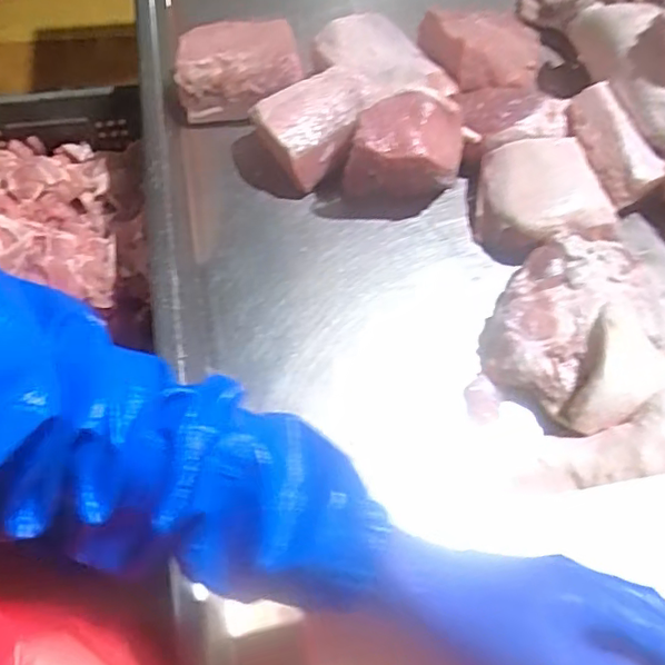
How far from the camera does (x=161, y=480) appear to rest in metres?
0.316

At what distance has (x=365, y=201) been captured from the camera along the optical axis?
73.9cm

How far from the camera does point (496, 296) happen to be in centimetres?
67.9

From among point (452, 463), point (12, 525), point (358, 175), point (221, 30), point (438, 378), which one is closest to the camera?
point (12, 525)

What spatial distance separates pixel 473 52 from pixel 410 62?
0.247 ft

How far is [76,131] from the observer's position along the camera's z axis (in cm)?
95.4

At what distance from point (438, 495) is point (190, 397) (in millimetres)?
289

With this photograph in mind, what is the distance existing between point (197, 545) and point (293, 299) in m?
0.376

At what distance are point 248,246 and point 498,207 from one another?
27.1cm

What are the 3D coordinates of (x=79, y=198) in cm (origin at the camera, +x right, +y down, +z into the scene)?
(-34.7, -18.4, 88.2)

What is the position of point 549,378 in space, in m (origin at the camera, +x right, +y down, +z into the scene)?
(0.198, 0.042, 0.587)

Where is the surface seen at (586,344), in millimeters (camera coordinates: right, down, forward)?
(234, 11, 593)

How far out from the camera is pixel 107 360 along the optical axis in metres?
0.330

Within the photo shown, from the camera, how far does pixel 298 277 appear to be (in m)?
0.679

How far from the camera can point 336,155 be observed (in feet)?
2.326

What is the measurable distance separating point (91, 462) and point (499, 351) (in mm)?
414

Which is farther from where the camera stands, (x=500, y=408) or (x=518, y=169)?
(x=518, y=169)

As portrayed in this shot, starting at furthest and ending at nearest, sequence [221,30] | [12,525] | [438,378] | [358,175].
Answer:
[221,30]
[358,175]
[438,378]
[12,525]

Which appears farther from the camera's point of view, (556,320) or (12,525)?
(556,320)

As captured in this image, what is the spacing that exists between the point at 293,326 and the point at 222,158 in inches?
11.98

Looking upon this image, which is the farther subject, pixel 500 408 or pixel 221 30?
pixel 221 30

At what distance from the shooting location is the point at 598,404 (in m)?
0.550

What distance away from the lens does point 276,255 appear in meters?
0.692
